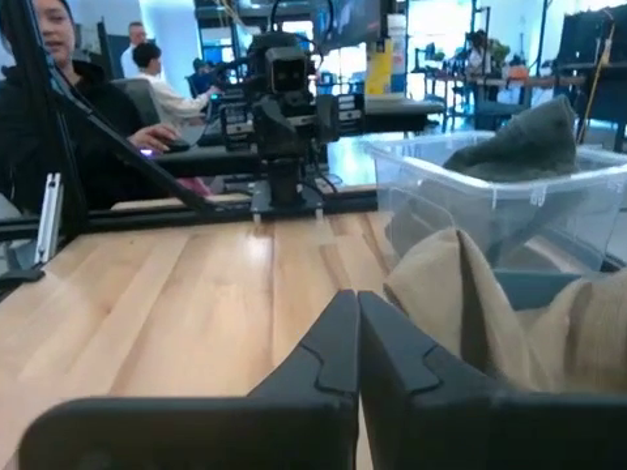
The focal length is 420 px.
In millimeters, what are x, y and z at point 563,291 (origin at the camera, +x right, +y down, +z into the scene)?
(138, 31, 230)

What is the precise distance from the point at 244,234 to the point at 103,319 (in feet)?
0.869

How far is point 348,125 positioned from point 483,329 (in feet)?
1.437

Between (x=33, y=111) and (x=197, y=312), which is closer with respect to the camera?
(x=197, y=312)

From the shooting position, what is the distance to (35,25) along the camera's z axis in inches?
24.26

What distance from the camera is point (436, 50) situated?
4.595 m

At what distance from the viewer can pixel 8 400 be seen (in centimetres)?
35.4

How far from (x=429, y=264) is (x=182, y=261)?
49.5 centimetres

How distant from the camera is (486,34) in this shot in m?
4.326

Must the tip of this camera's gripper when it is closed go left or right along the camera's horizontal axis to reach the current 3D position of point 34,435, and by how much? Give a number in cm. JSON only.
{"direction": "left", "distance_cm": 3.5}

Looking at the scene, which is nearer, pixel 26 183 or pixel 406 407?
pixel 406 407

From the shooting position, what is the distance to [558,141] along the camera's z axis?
389mm

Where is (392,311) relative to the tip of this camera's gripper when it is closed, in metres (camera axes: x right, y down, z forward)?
(0.005, -0.003, -0.018)

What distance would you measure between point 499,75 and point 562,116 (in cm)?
458.3

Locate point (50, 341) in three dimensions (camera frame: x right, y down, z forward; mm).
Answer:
(-270, 109, 433)

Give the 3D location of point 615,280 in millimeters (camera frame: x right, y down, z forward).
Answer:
(156, 23, 214)

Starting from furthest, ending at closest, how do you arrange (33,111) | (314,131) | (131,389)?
1. (33,111)
2. (314,131)
3. (131,389)

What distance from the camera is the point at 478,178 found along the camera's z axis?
43.6 cm

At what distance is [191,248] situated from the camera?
0.644 metres

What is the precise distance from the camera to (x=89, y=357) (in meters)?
0.403

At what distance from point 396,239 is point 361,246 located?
3.49 inches

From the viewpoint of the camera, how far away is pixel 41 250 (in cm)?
64.3

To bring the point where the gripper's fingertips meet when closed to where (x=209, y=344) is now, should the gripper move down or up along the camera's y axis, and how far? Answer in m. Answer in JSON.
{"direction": "down", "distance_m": 0.087}

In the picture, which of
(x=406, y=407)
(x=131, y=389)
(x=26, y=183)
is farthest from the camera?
(x=26, y=183)

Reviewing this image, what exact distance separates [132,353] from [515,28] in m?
5.051

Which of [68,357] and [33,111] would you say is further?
[33,111]

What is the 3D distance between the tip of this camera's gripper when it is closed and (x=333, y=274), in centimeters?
42.9
